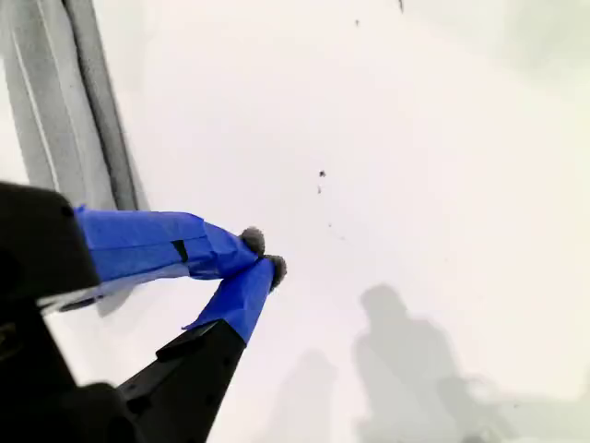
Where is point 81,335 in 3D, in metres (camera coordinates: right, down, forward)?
(-0.188, 0.099, 0.363)

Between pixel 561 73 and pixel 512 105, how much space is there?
22mm

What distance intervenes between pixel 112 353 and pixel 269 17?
27.6cm

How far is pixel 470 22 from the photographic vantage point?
19.4cm

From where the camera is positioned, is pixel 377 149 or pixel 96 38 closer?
pixel 377 149

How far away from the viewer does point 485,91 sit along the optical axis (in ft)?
0.62

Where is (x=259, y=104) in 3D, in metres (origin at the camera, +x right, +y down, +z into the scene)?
(-0.023, -0.070, 0.251)

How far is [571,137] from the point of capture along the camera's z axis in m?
0.17

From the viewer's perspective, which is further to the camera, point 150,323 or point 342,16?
point 150,323

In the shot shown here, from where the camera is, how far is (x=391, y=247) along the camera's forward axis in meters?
0.21

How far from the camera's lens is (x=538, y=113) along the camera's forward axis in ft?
0.59

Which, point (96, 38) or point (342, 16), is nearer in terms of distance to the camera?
point (342, 16)

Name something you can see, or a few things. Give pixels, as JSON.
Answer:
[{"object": "towel", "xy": [55, 102]}]

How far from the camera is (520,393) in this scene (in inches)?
7.20

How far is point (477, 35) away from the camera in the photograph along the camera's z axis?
192 mm

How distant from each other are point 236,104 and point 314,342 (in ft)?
0.49

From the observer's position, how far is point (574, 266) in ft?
0.57

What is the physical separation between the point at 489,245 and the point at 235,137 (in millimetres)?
157
